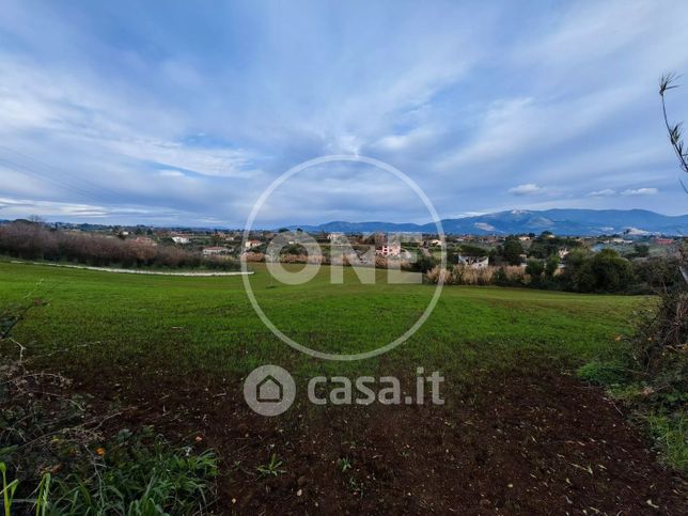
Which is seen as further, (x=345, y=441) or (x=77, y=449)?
(x=345, y=441)

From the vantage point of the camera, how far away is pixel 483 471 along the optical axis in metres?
2.69

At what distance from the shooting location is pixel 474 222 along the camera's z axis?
6644 centimetres

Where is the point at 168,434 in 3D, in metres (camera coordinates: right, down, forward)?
(-1.75, 1.76, 2.88)

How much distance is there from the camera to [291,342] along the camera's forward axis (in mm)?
5832

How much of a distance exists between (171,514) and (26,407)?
1.99 m

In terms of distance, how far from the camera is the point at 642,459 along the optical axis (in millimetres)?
2982

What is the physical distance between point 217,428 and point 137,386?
1.55m

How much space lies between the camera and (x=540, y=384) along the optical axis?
14.6 feet

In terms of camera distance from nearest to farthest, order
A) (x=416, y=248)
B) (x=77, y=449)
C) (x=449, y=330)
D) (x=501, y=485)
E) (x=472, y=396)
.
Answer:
1. (x=77, y=449)
2. (x=501, y=485)
3. (x=472, y=396)
4. (x=449, y=330)
5. (x=416, y=248)

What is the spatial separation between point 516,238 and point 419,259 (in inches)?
925

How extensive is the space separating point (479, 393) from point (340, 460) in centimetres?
237

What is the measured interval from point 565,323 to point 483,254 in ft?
74.0

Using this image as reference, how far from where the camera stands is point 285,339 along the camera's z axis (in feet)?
19.7

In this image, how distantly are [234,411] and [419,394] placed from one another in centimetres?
243

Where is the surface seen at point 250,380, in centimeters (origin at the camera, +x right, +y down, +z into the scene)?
(-134, 177, 415)

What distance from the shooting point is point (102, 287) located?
12117 mm

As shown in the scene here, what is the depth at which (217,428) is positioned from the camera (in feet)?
10.0

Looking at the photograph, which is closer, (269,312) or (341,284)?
(269,312)

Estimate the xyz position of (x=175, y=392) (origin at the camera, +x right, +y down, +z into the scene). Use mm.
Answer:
(-2144, 1715, 3682)

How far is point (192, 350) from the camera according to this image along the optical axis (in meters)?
5.02

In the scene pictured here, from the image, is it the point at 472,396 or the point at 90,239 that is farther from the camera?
the point at 90,239

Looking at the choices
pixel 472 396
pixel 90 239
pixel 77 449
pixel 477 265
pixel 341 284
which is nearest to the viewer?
pixel 77 449
